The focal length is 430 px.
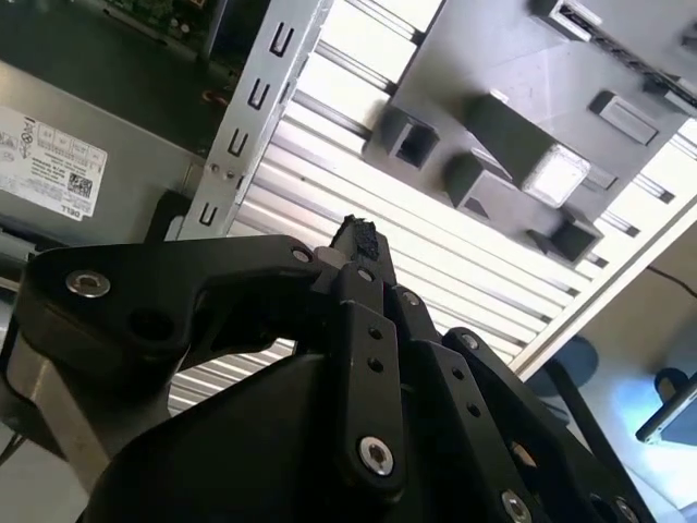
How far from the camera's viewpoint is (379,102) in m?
0.336

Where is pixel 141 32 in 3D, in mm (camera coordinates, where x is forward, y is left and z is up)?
(300, 145, 161)

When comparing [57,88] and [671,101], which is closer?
[57,88]

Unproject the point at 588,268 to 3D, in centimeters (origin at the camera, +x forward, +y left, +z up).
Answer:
(42.2, -23.8, -0.8)

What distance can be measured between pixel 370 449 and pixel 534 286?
0.414 m

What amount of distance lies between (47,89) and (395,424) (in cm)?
20.1

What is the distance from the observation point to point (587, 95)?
327 mm

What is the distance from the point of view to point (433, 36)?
1.009 ft

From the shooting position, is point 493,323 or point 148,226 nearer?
point 148,226

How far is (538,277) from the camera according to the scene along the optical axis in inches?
16.96

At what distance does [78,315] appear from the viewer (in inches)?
2.50

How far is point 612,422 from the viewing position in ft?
6.003

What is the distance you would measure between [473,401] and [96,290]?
0.071 m

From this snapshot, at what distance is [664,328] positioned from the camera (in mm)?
1552

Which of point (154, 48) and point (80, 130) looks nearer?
point (80, 130)

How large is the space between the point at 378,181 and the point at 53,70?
24.0 cm

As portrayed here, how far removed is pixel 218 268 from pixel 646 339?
1895 mm

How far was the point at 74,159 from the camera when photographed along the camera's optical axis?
0.197 metres

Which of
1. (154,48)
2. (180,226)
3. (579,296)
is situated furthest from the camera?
(579,296)

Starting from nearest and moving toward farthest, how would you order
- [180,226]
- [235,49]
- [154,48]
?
[235,49] → [180,226] → [154,48]

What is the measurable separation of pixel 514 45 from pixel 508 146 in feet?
0.326

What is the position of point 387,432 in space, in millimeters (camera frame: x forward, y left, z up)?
(67, -6, -27)

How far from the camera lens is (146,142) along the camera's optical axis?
0.193 meters
